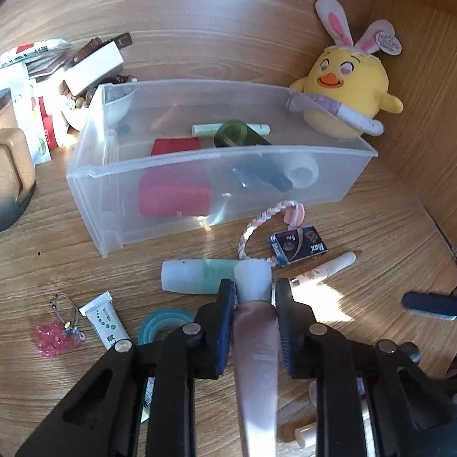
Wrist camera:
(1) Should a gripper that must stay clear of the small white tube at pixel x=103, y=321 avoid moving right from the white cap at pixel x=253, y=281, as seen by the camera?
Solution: No
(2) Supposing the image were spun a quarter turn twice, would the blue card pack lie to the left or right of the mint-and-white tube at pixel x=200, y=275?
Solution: Left
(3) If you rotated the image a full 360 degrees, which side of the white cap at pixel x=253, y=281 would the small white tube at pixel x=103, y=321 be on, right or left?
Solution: Left
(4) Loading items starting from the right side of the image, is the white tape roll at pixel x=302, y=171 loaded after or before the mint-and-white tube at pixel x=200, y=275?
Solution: Before
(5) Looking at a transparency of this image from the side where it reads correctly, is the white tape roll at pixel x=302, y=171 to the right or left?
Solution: Right
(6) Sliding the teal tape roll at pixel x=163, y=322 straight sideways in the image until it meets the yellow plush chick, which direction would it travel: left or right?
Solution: Right
